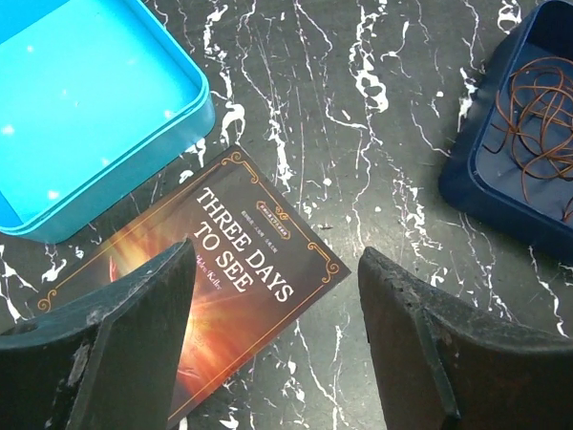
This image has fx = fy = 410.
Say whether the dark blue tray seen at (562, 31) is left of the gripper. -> no
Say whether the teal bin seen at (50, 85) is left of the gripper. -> yes
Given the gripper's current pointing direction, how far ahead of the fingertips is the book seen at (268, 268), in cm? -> 8.8 centimeters
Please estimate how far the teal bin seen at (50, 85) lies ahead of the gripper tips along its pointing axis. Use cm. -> 23.0 centimeters
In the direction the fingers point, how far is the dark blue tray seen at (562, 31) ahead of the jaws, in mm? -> 268 millimeters
